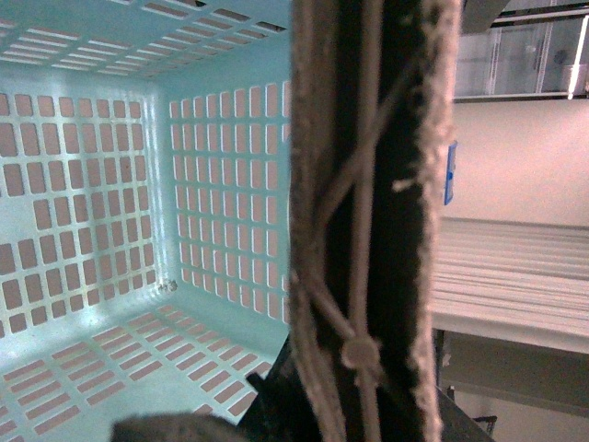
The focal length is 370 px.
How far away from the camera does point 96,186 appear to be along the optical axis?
299mm

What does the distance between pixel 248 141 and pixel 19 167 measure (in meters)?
0.161

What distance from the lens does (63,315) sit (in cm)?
29.6

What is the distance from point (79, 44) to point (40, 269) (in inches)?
6.57

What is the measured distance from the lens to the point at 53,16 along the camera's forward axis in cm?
17.7

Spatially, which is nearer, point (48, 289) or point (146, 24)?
point (146, 24)

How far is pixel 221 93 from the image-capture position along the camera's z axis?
0.897ft

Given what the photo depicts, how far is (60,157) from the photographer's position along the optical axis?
274 millimetres

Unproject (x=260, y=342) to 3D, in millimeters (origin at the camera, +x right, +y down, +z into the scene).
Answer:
(-27, 95, 302)

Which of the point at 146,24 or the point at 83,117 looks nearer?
the point at 146,24

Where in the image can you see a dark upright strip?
(398, 235)

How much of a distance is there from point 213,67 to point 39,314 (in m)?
0.232

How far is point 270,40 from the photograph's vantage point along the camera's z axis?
0.759 feet

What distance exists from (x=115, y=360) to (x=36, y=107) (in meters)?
0.194

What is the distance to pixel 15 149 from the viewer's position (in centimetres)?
25.1

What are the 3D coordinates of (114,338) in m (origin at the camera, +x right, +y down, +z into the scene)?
(-0.151, 0.094, 0.307)

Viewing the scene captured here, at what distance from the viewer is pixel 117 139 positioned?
0.306m
